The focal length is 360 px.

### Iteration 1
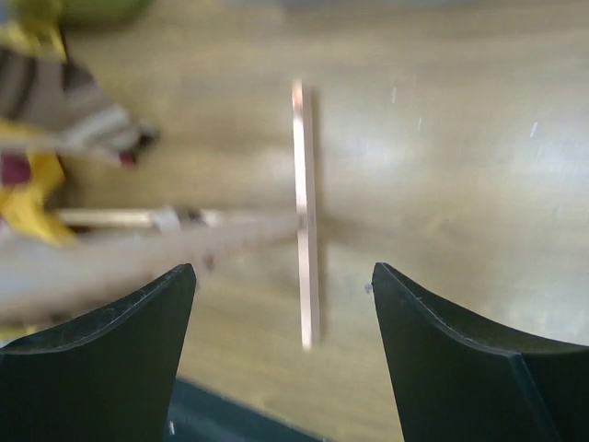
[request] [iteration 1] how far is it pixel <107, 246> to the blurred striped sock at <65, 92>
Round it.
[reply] around 27 cm

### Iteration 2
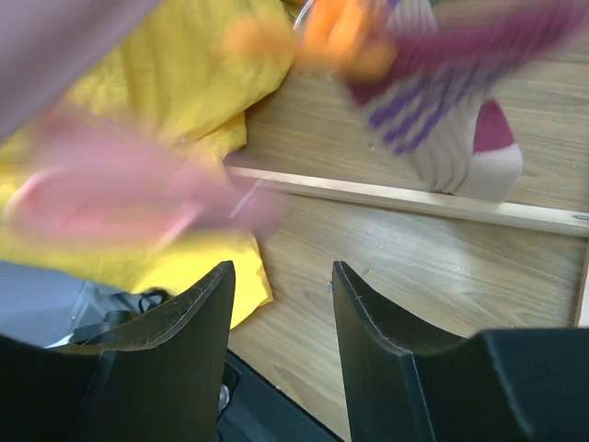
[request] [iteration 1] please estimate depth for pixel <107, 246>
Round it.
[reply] around 19 cm

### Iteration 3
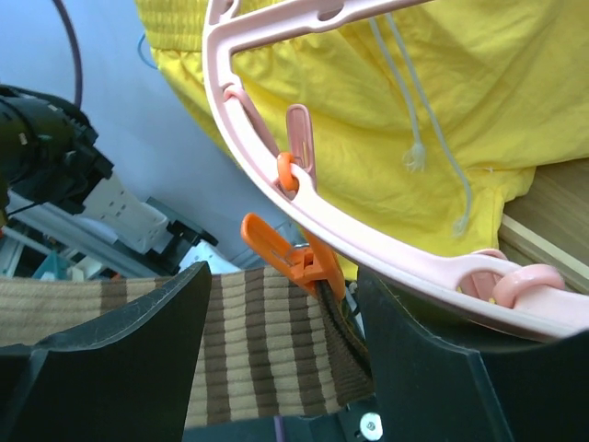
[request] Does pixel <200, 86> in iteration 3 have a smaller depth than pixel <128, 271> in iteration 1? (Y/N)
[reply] N

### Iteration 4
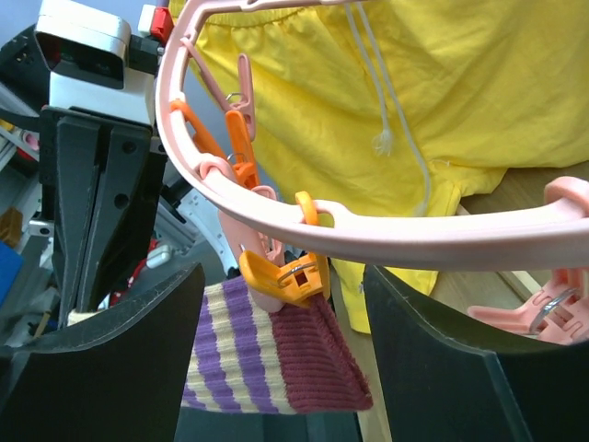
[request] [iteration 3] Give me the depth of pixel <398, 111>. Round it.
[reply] around 36 cm
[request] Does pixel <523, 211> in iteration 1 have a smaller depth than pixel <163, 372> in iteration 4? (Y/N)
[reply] N
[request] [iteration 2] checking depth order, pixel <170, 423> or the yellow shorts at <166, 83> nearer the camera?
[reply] pixel <170, 423>
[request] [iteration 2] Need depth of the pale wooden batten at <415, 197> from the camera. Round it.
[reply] around 37 cm
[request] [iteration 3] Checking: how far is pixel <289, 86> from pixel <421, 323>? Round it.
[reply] around 31 cm
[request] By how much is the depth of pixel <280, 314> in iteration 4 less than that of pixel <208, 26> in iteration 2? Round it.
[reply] 24 cm
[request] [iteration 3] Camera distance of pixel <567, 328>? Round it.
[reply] around 7 cm
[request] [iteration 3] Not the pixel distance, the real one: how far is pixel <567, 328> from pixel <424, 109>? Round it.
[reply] around 31 cm
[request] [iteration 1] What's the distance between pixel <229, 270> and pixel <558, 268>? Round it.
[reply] around 33 cm
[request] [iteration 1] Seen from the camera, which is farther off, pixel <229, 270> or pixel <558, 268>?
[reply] pixel <229, 270>
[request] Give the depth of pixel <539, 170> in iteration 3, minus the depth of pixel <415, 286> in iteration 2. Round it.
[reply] 11 cm
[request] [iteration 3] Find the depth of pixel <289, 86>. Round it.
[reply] around 35 cm
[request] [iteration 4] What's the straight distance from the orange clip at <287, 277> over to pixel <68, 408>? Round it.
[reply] around 11 cm
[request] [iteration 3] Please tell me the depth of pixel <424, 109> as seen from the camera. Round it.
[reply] around 35 cm
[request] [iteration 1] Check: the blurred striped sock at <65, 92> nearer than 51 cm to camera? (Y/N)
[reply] Y
